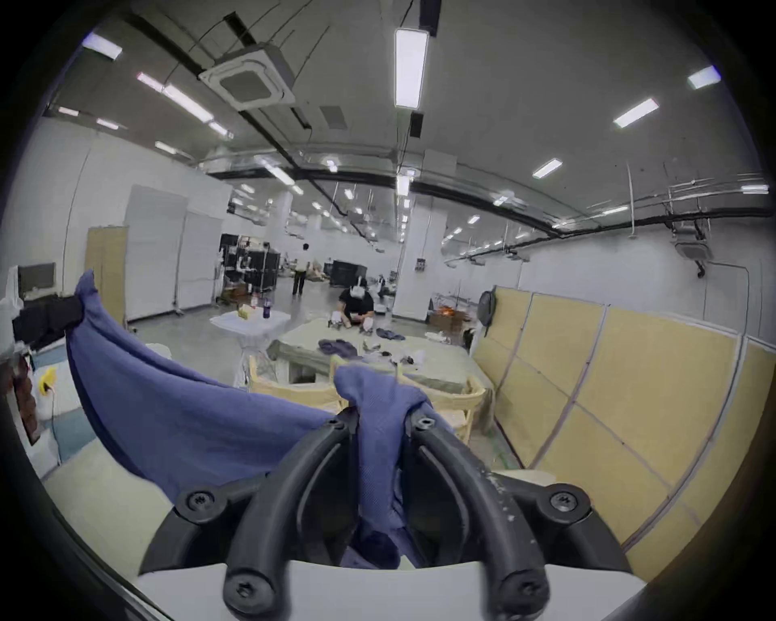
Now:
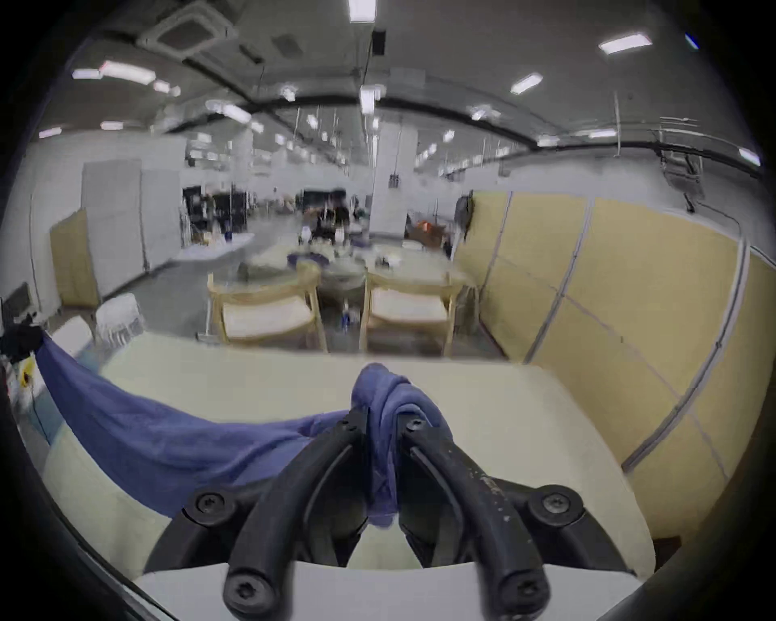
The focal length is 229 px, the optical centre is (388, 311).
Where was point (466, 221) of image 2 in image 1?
[488, 317]
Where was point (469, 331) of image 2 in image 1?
[484, 428]
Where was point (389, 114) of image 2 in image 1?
[421, 197]
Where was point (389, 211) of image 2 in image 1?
[413, 294]
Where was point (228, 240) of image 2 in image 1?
[265, 316]
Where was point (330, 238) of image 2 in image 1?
[358, 325]
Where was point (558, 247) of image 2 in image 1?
[573, 354]
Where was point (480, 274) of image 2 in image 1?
[498, 373]
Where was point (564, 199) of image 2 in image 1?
[581, 307]
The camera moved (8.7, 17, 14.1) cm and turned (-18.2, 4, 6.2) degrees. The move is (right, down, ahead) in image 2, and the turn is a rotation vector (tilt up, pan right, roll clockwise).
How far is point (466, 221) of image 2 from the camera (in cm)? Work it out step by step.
In image 1: (488, 317)
Lens distortion: too large to triangulate
Depth ≈ 262.4 cm
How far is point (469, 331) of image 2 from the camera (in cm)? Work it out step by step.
In image 1: (484, 428)
Lens distortion: too large to triangulate
Depth ≈ 198.0 cm
